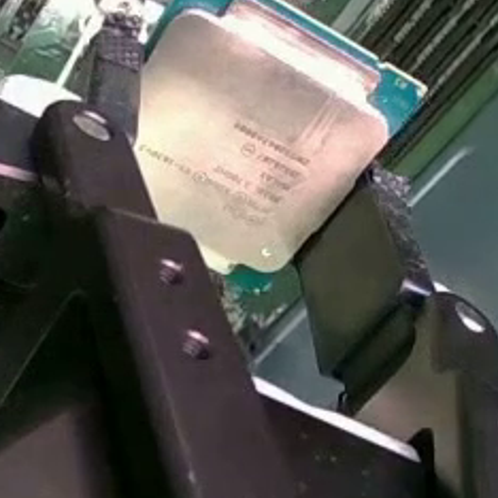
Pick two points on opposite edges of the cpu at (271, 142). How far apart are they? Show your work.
Physical span: about 4.2 cm
Endpoints: (142, 63), (347, 188)
Apparent span = sqrt((347 - 142)^2 + (188 - 63)^2) = 240 px
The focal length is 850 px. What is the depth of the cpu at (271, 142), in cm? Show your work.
Distance = focal length * physical span / apparent span = 850 * 4.2 / 240 = 14.9 cm
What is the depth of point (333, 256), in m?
0.148
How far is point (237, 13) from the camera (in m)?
0.137
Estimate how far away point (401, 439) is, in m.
0.101
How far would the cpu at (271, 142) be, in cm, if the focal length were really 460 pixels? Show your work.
Distance = focal length * physical span / apparent span = 460 * 4.2 / 240 = 8.1 cm
